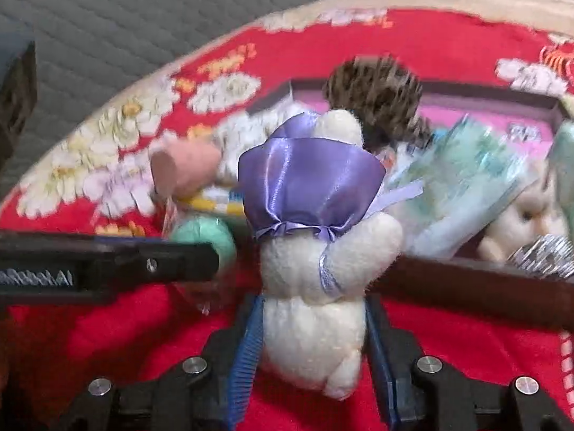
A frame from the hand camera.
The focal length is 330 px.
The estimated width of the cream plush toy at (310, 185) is 4.8cm.
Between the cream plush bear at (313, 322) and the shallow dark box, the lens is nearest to the cream plush bear.
